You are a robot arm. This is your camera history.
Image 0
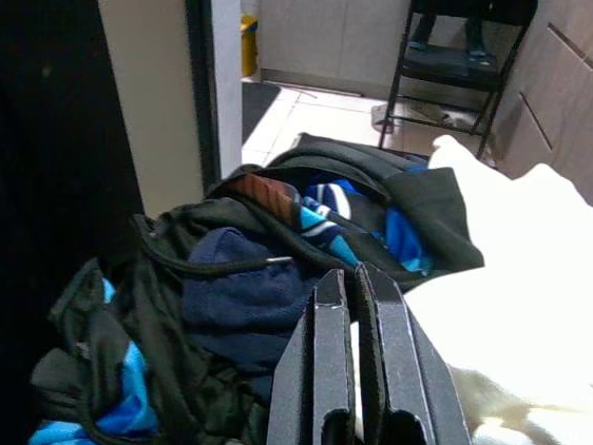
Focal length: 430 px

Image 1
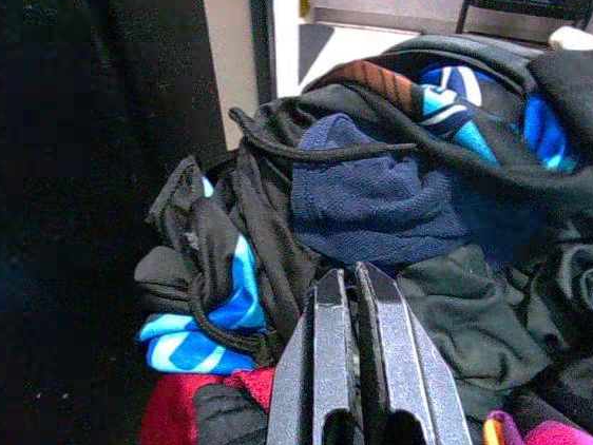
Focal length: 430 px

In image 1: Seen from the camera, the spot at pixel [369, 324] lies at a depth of 8.4cm.
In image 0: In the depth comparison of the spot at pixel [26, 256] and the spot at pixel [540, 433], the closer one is the spot at pixel [540, 433].
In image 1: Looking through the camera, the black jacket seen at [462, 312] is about 19.1cm away.
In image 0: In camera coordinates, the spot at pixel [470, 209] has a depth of 22.2cm.
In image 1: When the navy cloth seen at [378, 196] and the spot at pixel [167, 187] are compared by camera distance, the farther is the spot at pixel [167, 187].
